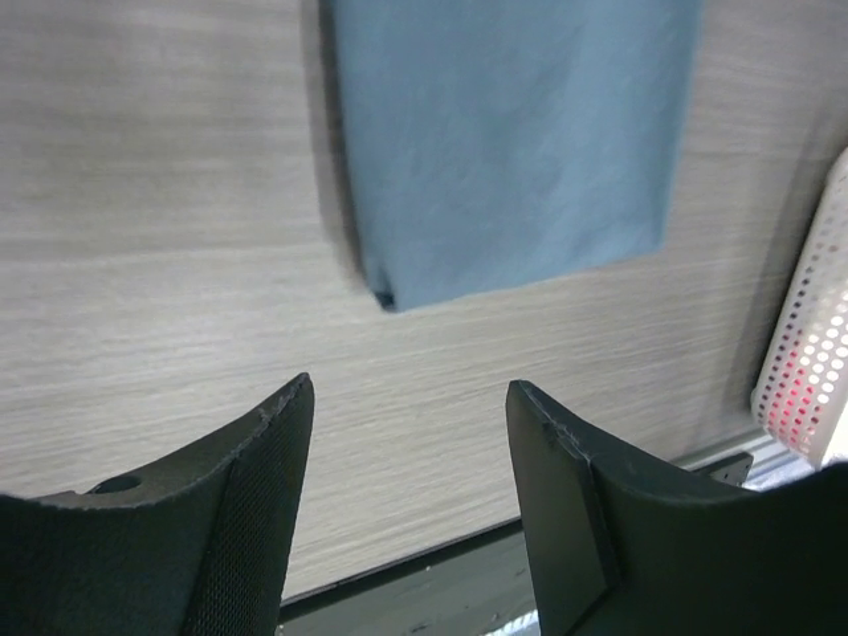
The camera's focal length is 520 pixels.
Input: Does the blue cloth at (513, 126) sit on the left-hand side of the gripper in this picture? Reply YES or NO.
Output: NO
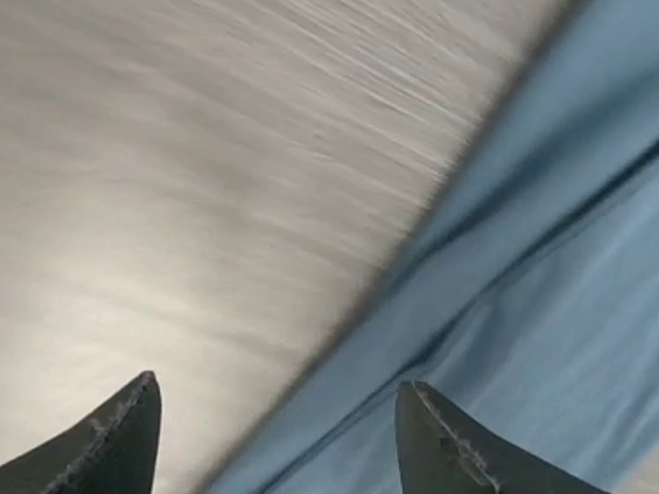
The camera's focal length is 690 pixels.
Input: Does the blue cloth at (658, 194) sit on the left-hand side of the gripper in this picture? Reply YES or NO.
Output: NO
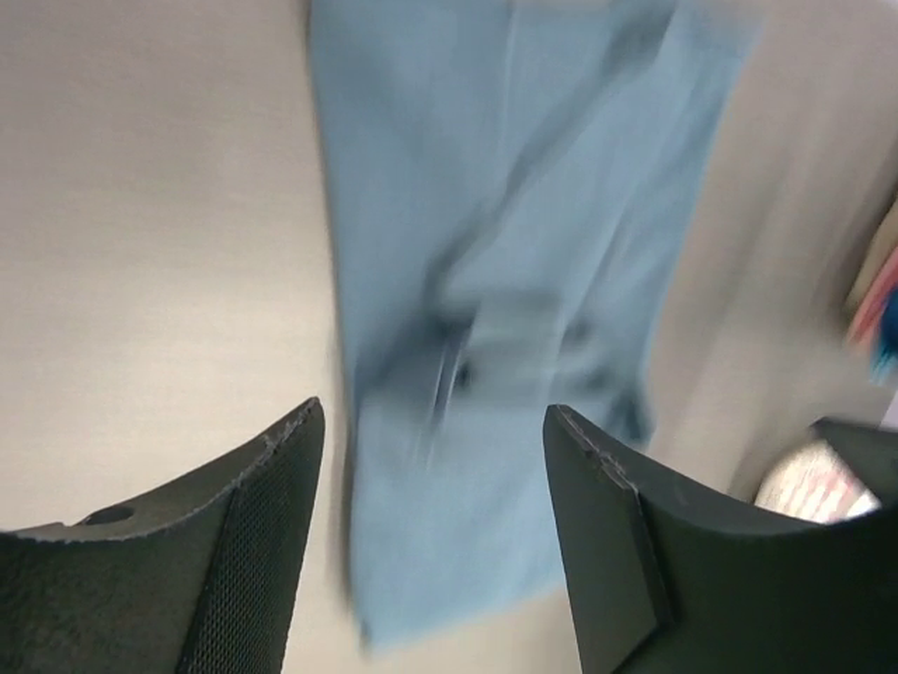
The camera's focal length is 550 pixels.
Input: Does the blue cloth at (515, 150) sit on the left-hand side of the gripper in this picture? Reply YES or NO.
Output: NO
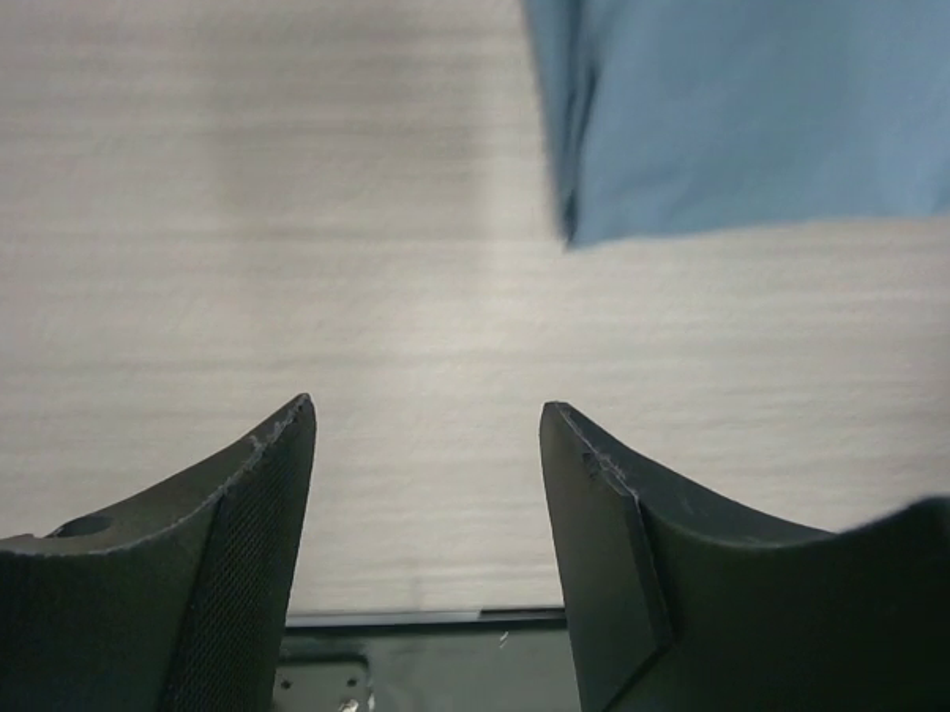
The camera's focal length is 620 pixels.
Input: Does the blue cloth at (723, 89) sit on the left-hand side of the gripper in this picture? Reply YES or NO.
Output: NO
